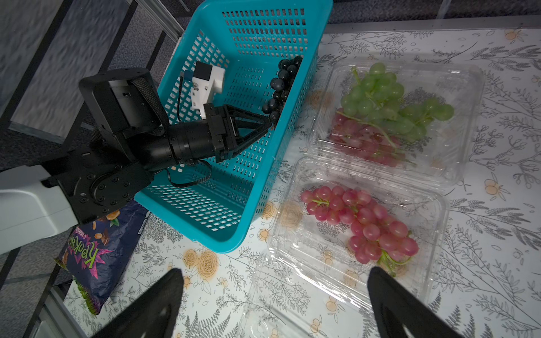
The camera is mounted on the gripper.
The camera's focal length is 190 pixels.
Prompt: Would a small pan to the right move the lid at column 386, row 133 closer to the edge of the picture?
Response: no

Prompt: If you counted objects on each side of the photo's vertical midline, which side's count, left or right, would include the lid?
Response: right

